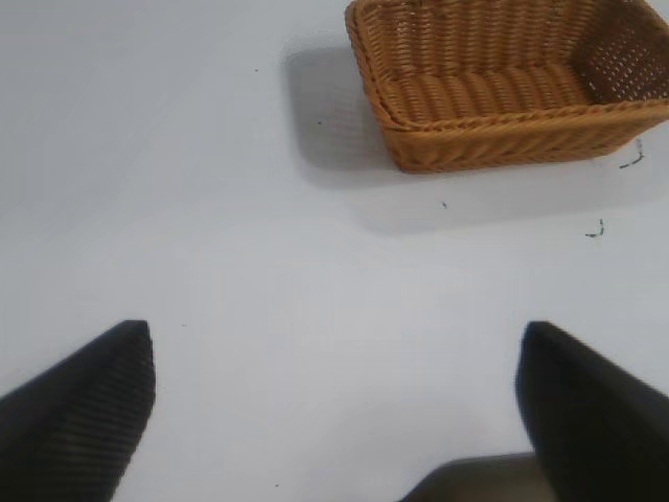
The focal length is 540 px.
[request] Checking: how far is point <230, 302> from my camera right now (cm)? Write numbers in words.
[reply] thirty-seven centimetres
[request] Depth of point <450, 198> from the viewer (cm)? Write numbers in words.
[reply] forty-three centimetres
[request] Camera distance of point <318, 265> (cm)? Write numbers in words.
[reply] thirty-nine centimetres
